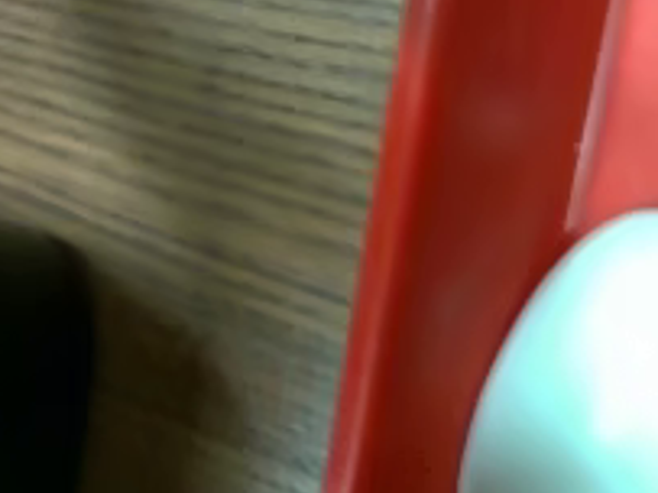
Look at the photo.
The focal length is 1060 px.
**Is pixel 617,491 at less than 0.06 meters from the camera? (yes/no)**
no

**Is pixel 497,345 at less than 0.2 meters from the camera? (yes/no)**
yes

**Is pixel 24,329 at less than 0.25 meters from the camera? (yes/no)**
yes

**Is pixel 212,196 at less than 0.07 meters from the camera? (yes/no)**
no

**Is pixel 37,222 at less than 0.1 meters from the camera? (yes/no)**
no

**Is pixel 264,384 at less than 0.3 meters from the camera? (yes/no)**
yes

